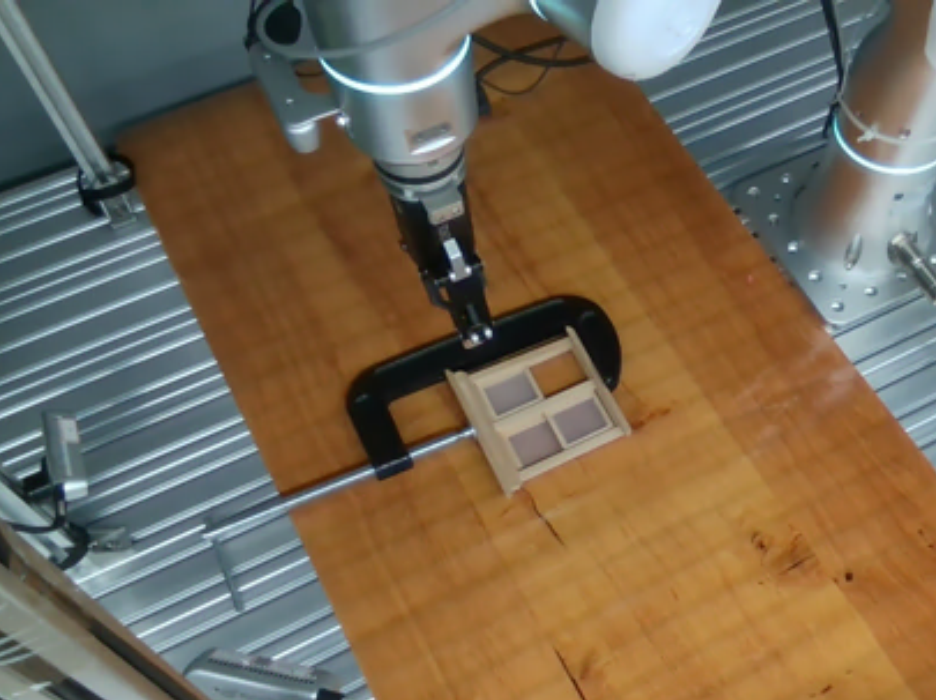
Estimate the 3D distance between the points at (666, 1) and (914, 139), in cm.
49.8
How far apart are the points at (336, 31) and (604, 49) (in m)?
0.164
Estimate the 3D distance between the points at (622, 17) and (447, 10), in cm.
11.7
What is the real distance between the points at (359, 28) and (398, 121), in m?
0.079
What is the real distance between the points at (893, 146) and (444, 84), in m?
0.525
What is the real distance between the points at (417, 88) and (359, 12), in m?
0.072
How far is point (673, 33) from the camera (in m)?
0.644
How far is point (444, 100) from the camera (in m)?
0.710
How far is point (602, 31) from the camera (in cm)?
62.6
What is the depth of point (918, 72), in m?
0.969
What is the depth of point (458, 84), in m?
0.716
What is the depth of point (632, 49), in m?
0.632
